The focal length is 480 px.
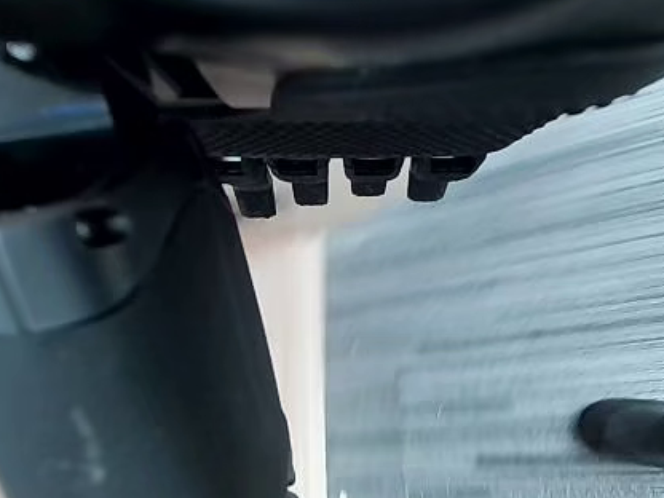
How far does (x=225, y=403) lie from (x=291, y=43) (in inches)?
1.95

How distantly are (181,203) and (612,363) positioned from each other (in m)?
0.58

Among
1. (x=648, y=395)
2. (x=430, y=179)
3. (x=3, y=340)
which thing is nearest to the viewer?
(x=3, y=340)

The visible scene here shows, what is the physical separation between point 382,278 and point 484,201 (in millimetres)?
176

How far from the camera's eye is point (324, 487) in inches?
24.75

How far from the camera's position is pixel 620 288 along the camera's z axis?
544mm

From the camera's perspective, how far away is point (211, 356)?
0.07m

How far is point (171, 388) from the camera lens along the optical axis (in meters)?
0.06

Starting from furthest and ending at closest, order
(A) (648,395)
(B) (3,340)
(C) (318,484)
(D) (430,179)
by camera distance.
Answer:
(C) (318,484) > (A) (648,395) > (D) (430,179) > (B) (3,340)

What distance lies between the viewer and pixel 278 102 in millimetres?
62

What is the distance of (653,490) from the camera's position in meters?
0.46

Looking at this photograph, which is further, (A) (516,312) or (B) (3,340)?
(A) (516,312)

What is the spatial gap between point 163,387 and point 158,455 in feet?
0.03

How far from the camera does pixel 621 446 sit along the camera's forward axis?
46.8 cm

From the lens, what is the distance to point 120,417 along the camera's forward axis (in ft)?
0.20

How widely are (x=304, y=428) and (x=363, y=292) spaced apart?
8.30 inches

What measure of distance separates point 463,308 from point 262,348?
56.7 centimetres

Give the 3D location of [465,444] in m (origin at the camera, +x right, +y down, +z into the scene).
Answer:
(0.165, 0.241, 0.565)

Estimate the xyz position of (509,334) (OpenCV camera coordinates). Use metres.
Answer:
(0.223, 0.106, 0.583)

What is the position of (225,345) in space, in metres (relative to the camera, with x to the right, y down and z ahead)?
(-0.016, 0.014, 0.071)

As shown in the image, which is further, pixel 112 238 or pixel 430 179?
pixel 430 179

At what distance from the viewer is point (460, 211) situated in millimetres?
671

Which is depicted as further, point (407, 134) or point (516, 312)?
point (516, 312)
